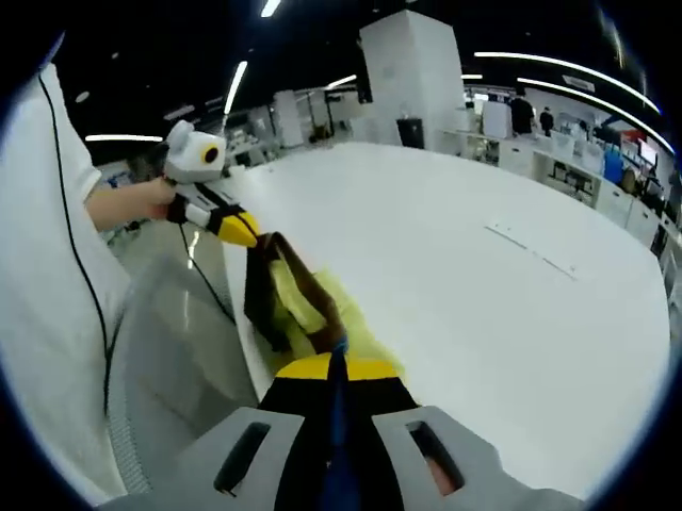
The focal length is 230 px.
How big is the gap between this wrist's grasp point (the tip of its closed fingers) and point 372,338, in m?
0.177

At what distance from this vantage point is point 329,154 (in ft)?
4.751

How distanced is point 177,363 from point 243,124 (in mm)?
6141

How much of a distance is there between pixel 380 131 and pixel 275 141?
10.798 feet

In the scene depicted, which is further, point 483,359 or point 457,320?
point 457,320

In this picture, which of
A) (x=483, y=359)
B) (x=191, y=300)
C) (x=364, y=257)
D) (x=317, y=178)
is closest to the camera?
(x=483, y=359)

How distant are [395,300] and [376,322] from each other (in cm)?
5.0

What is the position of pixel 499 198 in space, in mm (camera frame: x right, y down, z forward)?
(521, -185, 574)

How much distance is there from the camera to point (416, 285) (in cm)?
36.0

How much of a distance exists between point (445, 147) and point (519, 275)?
9.503ft

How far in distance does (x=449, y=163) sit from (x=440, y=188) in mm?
386

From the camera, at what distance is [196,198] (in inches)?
9.00

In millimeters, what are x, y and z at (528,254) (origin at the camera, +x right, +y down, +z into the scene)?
(406, -2, 354)

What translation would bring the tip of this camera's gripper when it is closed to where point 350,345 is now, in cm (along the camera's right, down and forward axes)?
(0.6, 6.5, 15.8)

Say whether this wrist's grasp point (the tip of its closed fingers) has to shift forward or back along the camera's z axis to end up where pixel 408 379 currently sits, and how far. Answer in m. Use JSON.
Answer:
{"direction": "forward", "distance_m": 0.106}

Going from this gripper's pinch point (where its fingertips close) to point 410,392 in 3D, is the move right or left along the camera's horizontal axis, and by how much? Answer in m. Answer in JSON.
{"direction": "right", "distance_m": 0.075}

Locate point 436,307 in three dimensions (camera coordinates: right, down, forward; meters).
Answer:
(0.151, 0.078, 0.315)

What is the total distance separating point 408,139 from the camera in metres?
2.328

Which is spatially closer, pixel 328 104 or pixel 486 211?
pixel 486 211

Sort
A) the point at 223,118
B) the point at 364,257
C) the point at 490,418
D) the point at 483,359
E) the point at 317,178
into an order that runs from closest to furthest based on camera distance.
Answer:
the point at 490,418, the point at 483,359, the point at 364,257, the point at 317,178, the point at 223,118

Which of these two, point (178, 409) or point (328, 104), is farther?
point (328, 104)

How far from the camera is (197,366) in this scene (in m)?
0.253

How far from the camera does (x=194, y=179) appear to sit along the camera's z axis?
23.7cm

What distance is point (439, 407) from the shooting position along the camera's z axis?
0.195 m

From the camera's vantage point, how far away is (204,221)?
0.227 m

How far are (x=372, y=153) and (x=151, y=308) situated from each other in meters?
1.348

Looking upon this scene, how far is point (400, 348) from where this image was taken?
10.73 inches
